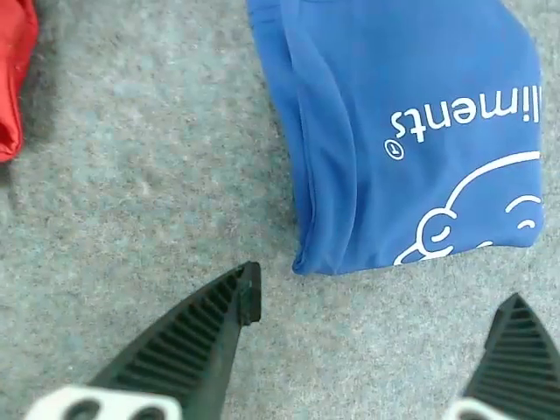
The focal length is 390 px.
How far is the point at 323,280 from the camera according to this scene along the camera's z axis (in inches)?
9.15

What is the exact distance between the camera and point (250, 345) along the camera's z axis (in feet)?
0.736

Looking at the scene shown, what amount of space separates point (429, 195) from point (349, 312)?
0.275 ft

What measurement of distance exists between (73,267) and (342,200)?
0.455 feet

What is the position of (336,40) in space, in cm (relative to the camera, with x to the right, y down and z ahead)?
(2.4, -8.5, 19.8)

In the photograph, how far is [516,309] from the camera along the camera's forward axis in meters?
0.105

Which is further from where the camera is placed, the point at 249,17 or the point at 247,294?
the point at 249,17

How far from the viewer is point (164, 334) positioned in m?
0.092

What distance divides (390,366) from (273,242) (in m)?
0.110

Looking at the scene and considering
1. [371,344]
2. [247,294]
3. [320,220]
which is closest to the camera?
[247,294]

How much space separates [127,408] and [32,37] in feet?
0.592

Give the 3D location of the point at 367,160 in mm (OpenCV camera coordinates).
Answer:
(40, -25, 197)

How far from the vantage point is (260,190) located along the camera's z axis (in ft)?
0.720

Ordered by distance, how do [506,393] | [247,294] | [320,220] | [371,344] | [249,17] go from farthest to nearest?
[371,344]
[249,17]
[320,220]
[247,294]
[506,393]

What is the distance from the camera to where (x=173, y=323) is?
0.096m

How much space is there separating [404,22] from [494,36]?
0.167ft

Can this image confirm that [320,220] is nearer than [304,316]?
Yes

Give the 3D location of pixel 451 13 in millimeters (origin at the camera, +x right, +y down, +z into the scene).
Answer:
(86, -104, 208)

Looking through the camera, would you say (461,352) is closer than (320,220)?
No

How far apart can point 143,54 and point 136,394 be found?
0.175 m

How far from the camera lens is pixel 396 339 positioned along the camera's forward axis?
0.812 ft

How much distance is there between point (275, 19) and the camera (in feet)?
0.670

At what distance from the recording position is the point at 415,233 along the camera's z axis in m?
0.217
